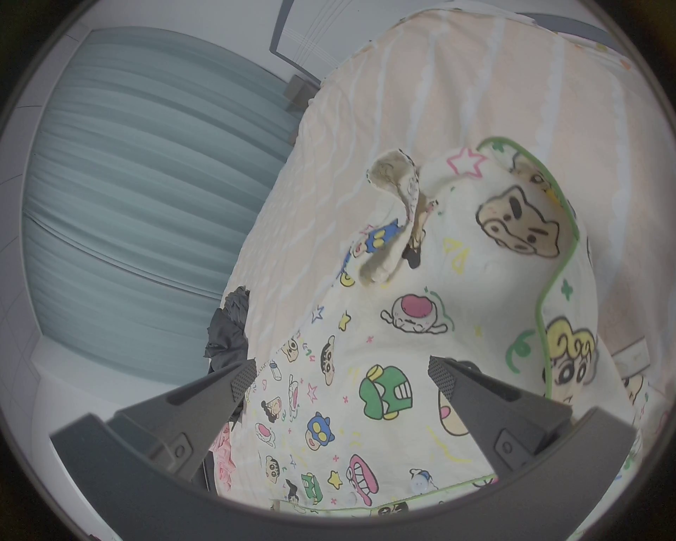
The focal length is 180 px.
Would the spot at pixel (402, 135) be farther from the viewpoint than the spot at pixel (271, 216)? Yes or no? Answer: No
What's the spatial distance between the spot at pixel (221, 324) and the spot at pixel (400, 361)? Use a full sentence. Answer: The distance from the spot at pixel (221, 324) to the spot at pixel (400, 361) is 57.7 cm.
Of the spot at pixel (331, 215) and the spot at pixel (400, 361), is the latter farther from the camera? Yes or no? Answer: No
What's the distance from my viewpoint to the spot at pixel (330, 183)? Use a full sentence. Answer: The estimated depth of the spot at pixel (330, 183) from the camera is 31.7 cm.
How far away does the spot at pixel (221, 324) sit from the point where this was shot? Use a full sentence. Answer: In camera coordinates, the spot at pixel (221, 324) has a depth of 50.9 cm.
